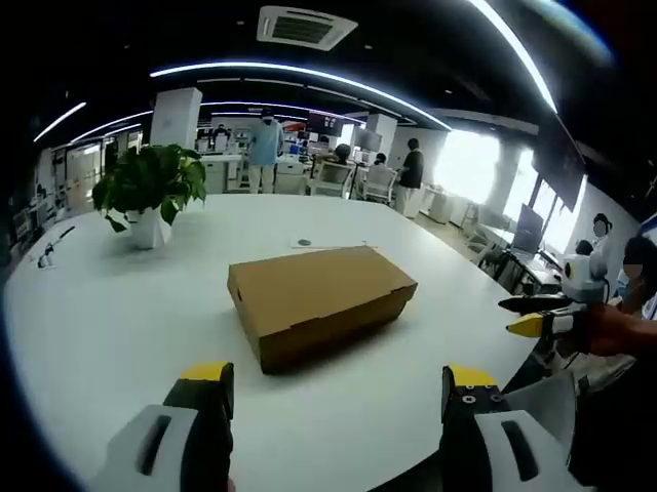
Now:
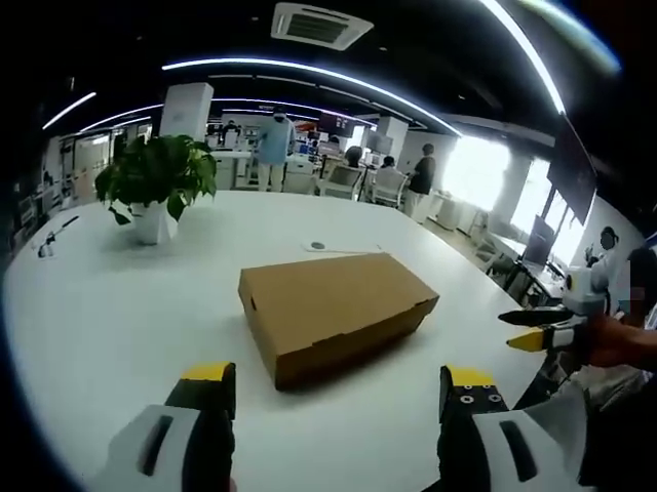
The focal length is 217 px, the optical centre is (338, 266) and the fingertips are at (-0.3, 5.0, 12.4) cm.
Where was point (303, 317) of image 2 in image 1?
[283, 304]
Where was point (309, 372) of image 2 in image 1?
[293, 355]
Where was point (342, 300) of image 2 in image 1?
[321, 289]
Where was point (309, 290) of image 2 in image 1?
[291, 281]
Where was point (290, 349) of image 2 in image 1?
[270, 331]
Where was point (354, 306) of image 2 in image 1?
[333, 294]
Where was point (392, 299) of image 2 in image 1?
[371, 287]
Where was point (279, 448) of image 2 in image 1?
[267, 427]
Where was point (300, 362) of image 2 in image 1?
[282, 344]
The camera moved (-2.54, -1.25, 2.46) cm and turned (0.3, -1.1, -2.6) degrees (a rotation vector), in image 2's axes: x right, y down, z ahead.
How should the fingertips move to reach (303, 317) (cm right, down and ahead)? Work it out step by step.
Match in image 1: (283, 304)
Lens distortion: small
Corrected for the turn = (283, 304) rotated by (-0.3, 1.1, 2.6) degrees = (286, 303)
Disparity in x = 286 - 303 = -17 px
Pixels from centre = 286 - 338 = -52 px
Depth = (focal length * move right - pixels from centre * move ahead) / disparity = (217 * (-2.54) - (-52) * 2.46) / (-17) = (-551.18 - (-127.92)) / (-17) = -423.26 / (-17) = 24.9 cm
Right of the camera: about -4.2 cm
Down from the camera: about 6.0 cm
Offset = (right, down, depth) - fingertips = (-4.2, 6.0, 24.9) - (-0.3, 5.0, 12.4) = (-3.9, 1.0, 12.5) cm
Would the fingertips close on that exact spot? no
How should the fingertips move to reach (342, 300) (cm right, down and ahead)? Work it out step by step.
Match in image 1: (321, 289)
Lens distortion: small
Corrected for the turn = (321, 289) rotated by (-0.3, 1.1, 2.6) degrees = (324, 289)
Disparity in x = 324 - 342 = -18 px
Pixels from centre = 324 - 338 = -14 px
Depth = (focal length * move right - pixels from centre * move ahead) / disparity = (217 * (-2.54) - (-14) * 2.46) / (-18) = (-551.18 - (-34.44)) / (-18) = -516.74 / (-18) = 28.7 cm
Right of the camera = (x - centre x) * depth / focal length = (342 - 338) * 28.7 / 217 = 0.5 cm
Down from the camera = (y - centre y) * depth / focal length = (300 - 266) * 28.7 / 217 = 4.5 cm
Offset = (right, down, depth) - fingertips = (0.5, 4.5, 28.7) - (-0.3, 5.0, 12.4) = (0.8, -0.5, 16.3) cm
Would the fingertips close on that exact spot? no
